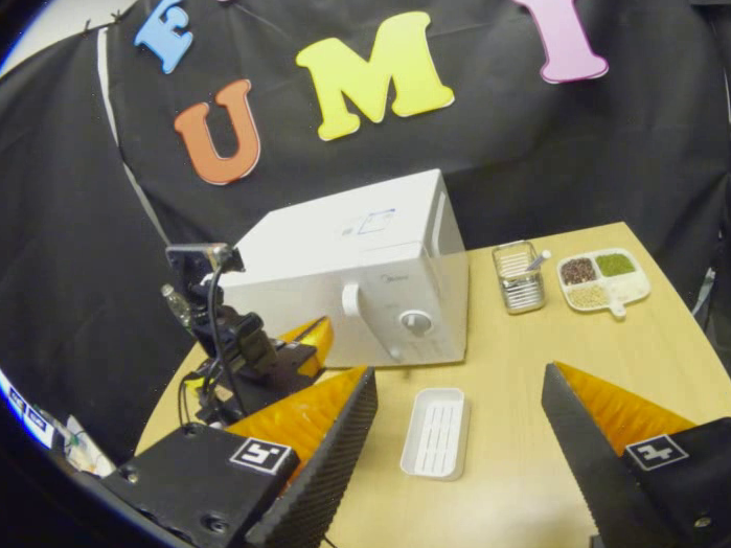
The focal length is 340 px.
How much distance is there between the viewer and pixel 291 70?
28.63 inches

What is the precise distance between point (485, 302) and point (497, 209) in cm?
32.0

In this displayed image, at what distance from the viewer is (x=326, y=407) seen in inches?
4.79

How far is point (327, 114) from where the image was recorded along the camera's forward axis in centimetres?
78.3

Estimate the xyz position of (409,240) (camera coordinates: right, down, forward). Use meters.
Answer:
(0.055, -0.049, 0.420)

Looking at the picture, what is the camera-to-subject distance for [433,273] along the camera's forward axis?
421 mm

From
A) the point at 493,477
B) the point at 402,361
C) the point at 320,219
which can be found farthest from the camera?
the point at 320,219

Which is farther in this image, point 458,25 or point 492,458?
point 458,25

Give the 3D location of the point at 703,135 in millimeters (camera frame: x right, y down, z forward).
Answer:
(798, -374, 422)

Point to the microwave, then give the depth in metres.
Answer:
(359, 275), 0.429 metres

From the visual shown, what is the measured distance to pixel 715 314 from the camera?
620 millimetres

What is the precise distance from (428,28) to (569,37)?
13.19 inches

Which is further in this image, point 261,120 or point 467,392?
point 261,120

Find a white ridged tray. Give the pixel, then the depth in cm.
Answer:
(435,432), 41.2 cm

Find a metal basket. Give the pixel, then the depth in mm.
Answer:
[518,277], 551 mm

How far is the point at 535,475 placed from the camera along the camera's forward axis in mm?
306

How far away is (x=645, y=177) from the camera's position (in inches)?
22.70

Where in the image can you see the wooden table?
(505, 505)

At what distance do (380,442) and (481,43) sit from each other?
919mm

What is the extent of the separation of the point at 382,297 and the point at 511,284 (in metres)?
0.263

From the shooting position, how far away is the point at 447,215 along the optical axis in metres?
0.560
